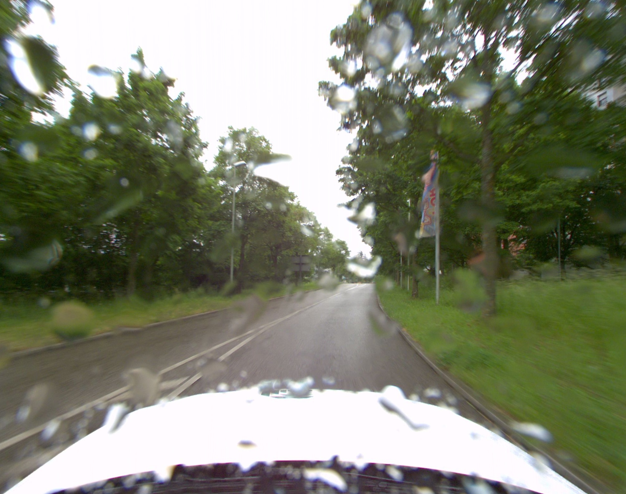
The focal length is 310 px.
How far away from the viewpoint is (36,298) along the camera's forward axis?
50.4 feet

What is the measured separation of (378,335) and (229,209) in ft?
57.0

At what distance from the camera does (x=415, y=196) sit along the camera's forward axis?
17730 mm

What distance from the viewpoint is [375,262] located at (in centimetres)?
7896

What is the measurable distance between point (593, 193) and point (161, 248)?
94.7 ft

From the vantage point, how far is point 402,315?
966 centimetres

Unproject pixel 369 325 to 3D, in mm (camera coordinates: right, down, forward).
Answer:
(1612, 2312, 9321)

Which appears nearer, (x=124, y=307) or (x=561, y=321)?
(x=561, y=321)

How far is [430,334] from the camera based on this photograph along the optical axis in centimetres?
660

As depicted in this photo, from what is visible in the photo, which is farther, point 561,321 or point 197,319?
point 197,319

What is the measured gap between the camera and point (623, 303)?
6.03 meters

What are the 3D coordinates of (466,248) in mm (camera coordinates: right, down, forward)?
(10529, 171, 23022)

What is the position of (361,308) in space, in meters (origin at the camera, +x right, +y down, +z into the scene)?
(2.15, 2.82, 14.49)

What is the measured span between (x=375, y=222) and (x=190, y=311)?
713 inches

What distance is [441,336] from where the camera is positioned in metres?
6.57

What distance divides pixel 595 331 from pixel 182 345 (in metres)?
7.73

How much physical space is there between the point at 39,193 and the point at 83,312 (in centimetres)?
452

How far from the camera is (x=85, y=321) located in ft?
26.9

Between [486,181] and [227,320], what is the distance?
27.6 feet

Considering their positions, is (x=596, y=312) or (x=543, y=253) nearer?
(x=596, y=312)

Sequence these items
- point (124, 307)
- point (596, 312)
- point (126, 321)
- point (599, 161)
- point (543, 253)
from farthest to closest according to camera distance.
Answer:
point (543, 253)
point (124, 307)
point (126, 321)
point (599, 161)
point (596, 312)

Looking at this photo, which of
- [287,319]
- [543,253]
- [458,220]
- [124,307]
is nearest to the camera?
[287,319]

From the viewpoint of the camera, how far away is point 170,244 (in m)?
18.8
